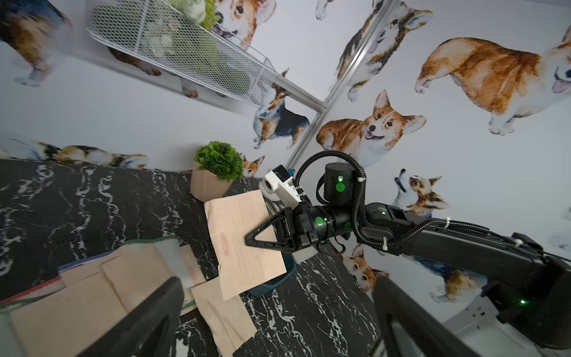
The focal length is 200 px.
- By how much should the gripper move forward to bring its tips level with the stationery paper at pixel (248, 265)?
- Close to 15.5 centimeters.
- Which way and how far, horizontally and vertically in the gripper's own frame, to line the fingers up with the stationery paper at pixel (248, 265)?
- Move the gripper 4.8 centimeters left and 17.1 centimeters down.
